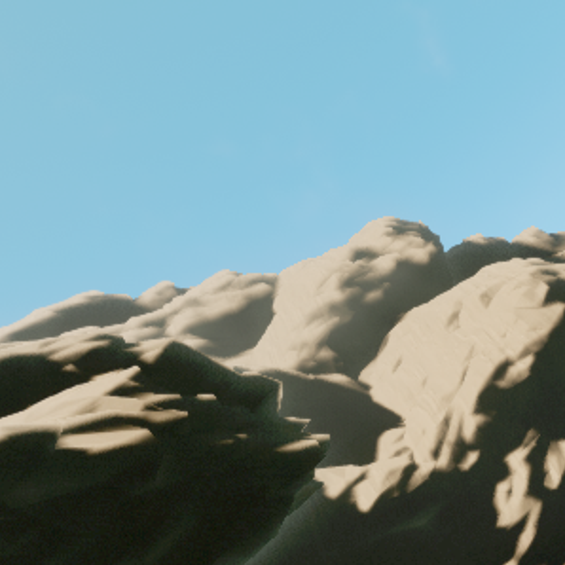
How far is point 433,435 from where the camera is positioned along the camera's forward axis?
54.7m

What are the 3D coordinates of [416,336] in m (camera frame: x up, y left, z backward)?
(-5.85, -15.13, -66.24)

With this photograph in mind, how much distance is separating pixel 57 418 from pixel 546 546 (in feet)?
153

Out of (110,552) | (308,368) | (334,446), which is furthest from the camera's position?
(308,368)

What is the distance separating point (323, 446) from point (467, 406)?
45.0 meters

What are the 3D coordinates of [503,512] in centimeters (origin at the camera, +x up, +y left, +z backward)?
(-1855, -1821, -4899)

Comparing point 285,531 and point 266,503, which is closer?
point 266,503

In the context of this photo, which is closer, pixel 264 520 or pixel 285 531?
pixel 264 520

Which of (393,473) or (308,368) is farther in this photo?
(308,368)

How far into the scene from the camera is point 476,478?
52.8 meters

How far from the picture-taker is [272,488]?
10.9 m

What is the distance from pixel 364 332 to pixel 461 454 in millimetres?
25858

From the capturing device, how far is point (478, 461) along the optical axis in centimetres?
5227

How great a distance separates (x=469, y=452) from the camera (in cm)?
5275

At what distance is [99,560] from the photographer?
909cm

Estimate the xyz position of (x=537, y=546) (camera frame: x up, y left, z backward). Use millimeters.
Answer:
(-20534, -20172, -46935)

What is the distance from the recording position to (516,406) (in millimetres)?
52544

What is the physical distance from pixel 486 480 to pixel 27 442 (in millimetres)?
50272

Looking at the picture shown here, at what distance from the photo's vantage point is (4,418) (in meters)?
14.1

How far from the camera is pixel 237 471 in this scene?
417 inches

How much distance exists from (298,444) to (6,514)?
4.36 m

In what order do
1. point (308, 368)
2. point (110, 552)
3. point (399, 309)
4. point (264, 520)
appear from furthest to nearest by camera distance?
point (399, 309), point (308, 368), point (264, 520), point (110, 552)

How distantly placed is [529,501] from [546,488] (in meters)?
1.75
